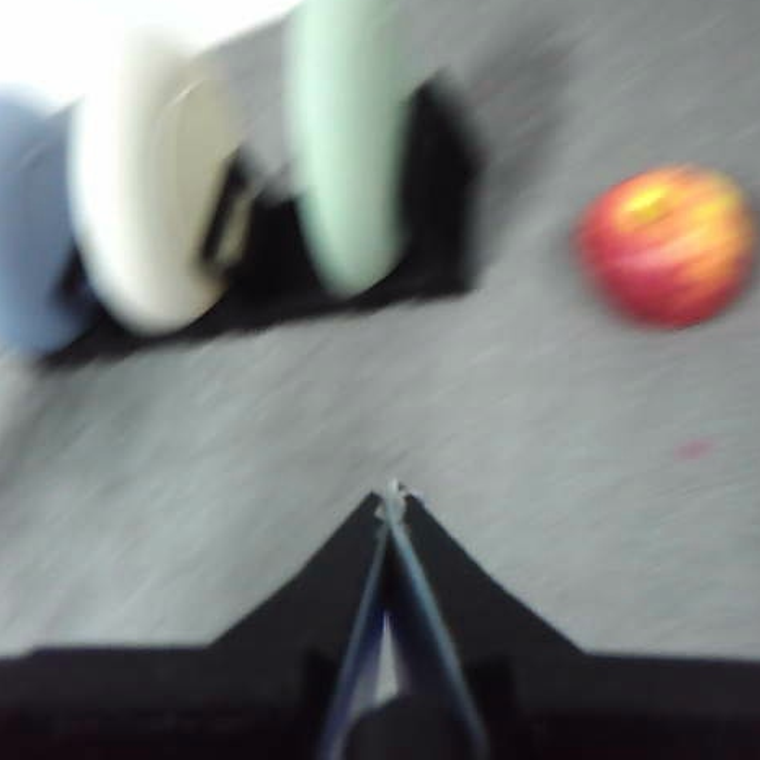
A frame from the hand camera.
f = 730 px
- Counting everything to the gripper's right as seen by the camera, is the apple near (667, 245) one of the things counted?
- Yes
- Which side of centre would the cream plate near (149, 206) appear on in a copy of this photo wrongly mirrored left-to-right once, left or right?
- Right
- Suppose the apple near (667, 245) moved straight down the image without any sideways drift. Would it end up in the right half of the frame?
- Yes
